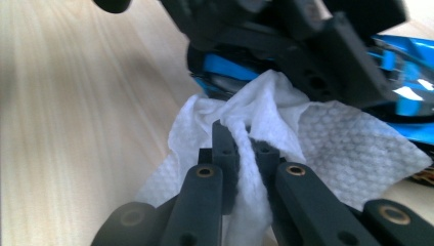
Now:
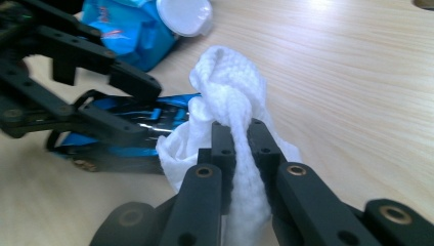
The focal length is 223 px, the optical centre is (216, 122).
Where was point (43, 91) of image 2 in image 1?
moved
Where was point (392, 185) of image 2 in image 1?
out of view
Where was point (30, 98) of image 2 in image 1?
moved
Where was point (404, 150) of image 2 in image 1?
out of view
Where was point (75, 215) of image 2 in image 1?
hidden
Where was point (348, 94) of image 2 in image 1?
out of view
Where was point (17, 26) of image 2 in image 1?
out of view
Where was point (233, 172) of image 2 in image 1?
moved
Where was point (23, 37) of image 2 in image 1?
out of view
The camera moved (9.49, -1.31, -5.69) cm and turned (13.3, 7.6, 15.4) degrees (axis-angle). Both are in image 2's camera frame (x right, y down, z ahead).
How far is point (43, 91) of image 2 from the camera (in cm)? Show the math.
Match in image 1: it moved, so can't triangulate
Depth by eye ≈ 12.6 cm
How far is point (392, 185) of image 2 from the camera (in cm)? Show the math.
Match in image 1: out of view, so can't triangulate
Depth by eye ≈ 13.6 cm
